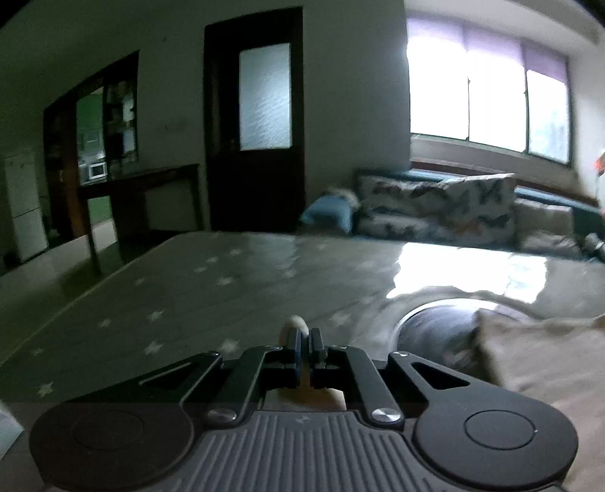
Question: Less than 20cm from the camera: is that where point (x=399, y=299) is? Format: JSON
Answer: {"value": false}

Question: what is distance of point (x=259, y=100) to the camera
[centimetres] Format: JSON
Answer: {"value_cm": 217.2}

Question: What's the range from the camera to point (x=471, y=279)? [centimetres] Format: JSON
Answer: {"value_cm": 41.2}

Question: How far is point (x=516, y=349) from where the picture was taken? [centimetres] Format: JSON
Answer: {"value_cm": 24.6}

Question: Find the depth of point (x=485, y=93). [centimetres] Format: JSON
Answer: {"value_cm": 194.7}

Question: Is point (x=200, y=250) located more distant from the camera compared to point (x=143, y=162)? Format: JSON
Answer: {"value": false}

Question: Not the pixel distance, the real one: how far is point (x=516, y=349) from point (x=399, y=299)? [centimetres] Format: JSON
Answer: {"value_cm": 17.3}

